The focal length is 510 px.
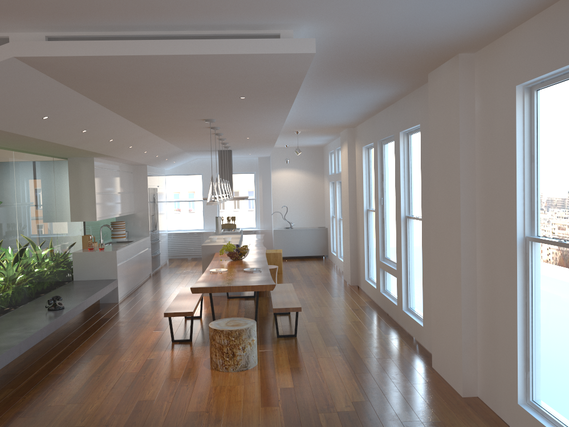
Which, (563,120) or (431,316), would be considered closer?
(563,120)

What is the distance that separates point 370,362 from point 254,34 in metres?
3.24

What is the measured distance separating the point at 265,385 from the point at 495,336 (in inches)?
76.3

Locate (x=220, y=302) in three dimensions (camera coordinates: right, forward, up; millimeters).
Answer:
(-969, 7705, -1355)

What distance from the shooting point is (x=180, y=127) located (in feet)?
21.4

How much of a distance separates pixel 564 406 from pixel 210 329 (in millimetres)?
3003

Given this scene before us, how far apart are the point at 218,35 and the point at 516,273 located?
2.50 metres

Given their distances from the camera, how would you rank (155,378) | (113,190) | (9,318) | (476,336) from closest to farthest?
(476,336) < (155,378) < (9,318) < (113,190)

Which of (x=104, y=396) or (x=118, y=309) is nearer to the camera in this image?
(x=104, y=396)

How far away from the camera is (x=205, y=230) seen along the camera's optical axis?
1299 centimetres

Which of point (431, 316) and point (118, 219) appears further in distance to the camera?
point (118, 219)

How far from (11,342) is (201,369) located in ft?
5.73

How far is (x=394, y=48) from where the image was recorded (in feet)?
12.1

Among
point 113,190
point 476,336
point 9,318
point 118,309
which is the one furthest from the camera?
point 113,190

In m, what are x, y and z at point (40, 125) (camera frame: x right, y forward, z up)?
(-2.23, 4.62, 0.80)

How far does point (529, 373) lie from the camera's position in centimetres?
337

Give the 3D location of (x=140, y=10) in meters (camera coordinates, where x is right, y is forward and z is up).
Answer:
(-0.80, 2.79, 1.12)

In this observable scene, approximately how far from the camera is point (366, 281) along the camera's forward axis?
317 inches

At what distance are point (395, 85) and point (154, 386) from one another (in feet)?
12.0

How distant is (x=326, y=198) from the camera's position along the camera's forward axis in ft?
40.0

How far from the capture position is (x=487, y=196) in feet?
12.4

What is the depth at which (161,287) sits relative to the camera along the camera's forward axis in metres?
9.09

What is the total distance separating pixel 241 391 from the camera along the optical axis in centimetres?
428
